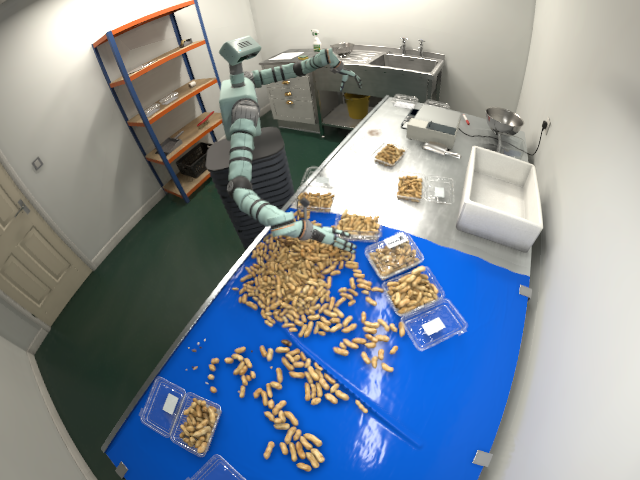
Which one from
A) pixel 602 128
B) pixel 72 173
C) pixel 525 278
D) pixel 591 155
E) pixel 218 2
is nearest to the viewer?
pixel 602 128

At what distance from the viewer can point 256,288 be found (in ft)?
3.049

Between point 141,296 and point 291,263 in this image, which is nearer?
point 291,263

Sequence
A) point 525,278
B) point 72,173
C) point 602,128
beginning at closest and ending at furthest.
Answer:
point 602,128
point 525,278
point 72,173

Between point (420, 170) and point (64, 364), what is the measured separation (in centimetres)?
304.3

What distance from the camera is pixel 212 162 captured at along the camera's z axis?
1306mm

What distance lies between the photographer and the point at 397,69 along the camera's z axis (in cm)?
199.1

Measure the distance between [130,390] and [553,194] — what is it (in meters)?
2.661

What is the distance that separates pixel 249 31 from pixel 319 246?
10.977ft

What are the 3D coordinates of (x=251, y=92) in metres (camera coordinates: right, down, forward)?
(-0.295, -0.636, 1.073)

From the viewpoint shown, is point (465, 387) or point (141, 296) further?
point (141, 296)

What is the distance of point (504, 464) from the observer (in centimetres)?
46.5

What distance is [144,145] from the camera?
2.315 meters

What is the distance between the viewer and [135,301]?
1904mm

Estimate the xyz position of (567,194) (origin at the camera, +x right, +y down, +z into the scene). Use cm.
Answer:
(91.1, -16.8, 74.2)

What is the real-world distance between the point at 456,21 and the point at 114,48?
9.408ft

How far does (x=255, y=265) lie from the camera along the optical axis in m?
0.984

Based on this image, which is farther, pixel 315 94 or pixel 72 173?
pixel 315 94

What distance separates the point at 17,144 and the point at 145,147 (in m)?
1.327

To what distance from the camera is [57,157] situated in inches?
60.88

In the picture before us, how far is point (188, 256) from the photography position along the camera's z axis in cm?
213.9

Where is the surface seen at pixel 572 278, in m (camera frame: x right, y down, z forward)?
(0.731, 0.112, 0.576)

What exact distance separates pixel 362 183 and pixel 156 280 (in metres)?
1.818
